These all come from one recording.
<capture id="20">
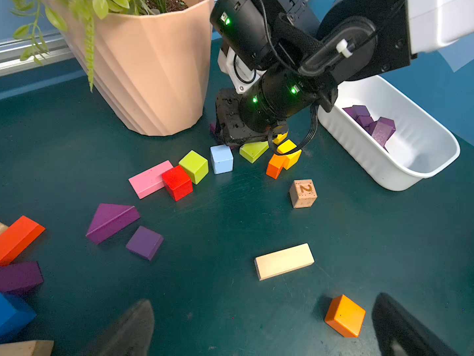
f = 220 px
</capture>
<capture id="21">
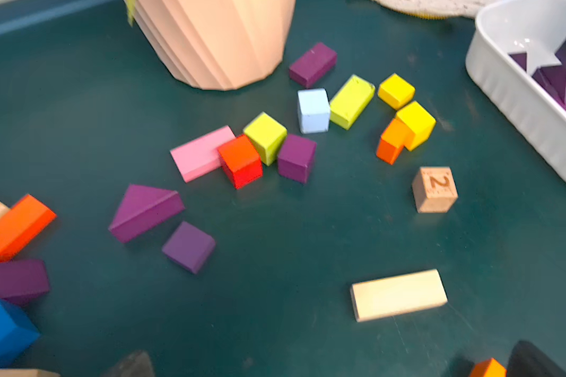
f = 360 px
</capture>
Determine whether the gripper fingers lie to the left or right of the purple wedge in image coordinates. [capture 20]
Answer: right
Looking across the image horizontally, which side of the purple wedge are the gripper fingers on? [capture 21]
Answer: right
